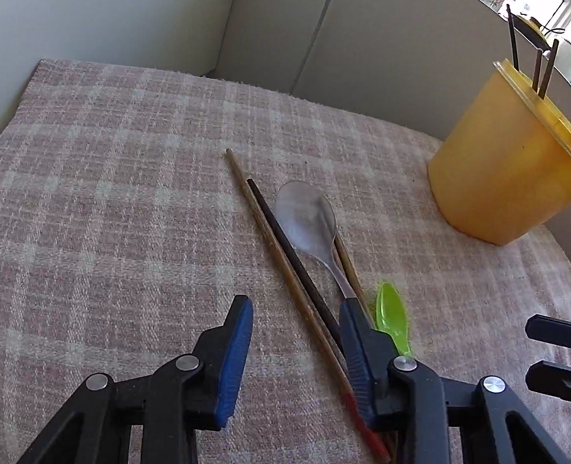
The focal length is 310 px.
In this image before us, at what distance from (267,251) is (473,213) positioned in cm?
18.2

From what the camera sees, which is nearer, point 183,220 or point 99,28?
point 183,220

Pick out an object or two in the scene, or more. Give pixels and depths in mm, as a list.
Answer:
- cloth (95, 221): 149 mm

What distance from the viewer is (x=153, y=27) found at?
0.937 ft

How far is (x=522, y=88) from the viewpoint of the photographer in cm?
15.1

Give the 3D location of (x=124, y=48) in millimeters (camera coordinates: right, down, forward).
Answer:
(-186, -208, 269)

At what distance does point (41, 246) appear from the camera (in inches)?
5.04

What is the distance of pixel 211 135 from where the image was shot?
0.688 feet

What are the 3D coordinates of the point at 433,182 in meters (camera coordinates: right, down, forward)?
(0.140, -0.047, 0.264)

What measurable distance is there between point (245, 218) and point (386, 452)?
0.526 feet

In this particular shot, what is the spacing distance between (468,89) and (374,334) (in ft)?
1.337

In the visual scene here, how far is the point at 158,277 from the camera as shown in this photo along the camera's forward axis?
0.147 metres

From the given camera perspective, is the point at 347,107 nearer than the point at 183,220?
No

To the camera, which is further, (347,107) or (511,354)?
(347,107)

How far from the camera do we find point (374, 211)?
224 mm

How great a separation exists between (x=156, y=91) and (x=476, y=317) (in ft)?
1.036

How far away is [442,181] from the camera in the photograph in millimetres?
251

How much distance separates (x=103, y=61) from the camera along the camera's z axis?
0.252m
